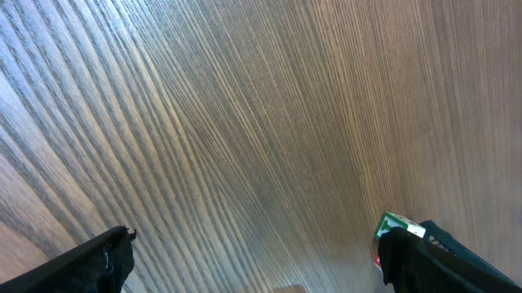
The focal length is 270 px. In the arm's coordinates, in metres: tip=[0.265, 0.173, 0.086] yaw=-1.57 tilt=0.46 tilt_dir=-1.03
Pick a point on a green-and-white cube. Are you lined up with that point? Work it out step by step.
Green-and-white cube: at (392, 220)
Going straight down, the gripper lands at: (203, 164)
Error right in the image ≈ 0.186 m
Error up in the image ≈ -0.077 m
Image right, in the arm's axes = (cos(yaw), sin(yaw)) = (cos(-1.57), sin(-1.57)) = (0.001, -1.000)
Image up, in the arm's axes = (-sin(yaw), cos(yaw)) = (1.000, 0.001)
Move = error right * image right + error up * image up = 0.186 * (0.001, -1.000) + (-0.077) * (1.000, 0.001) = (-0.077, -0.186) m
Goal = tip + move = (0.265, 0.173) + (-0.077, -0.186) = (0.188, -0.013) m
Distance to move = sqrt((-0.077)^2 + (-0.186)^2) = 0.201 m
Lined up (within 0.02 m)? 0.201 >= 0.02, so no
